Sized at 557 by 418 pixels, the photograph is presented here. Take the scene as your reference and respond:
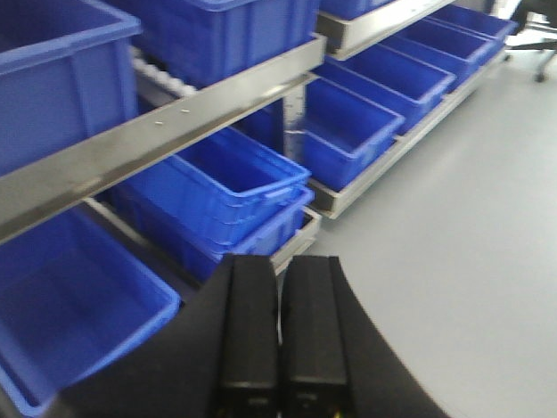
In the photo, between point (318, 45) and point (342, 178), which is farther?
point (342, 178)

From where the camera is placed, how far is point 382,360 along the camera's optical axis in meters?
0.083

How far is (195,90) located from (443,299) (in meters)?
1.107

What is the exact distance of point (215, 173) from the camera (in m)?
1.291

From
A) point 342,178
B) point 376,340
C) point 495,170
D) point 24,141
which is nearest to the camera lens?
point 376,340

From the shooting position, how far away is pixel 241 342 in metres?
0.089

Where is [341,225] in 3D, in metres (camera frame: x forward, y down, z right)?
(1.662, 0.060, 0.237)

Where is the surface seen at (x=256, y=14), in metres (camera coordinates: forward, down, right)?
(0.761, -0.342, -0.039)

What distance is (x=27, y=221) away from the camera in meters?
0.594

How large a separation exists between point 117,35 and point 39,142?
17.3 cm

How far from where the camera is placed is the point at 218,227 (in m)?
0.962

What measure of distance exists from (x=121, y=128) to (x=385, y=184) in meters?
1.390

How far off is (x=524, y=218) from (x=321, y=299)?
6.641 feet

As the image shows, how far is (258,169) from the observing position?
1.191m

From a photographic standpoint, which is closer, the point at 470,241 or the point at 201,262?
the point at 201,262

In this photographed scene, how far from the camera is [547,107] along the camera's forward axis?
2.612 m

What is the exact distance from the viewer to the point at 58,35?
685 mm

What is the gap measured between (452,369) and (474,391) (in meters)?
0.077

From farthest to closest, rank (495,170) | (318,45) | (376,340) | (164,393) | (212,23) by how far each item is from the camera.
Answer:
(495,170) > (318,45) > (212,23) > (376,340) > (164,393)

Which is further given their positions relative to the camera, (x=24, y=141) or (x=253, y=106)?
(x=253, y=106)

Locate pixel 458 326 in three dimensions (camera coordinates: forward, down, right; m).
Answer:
(1.433, 0.370, 0.566)

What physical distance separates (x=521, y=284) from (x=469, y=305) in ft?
0.832

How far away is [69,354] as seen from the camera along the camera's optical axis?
0.975 m
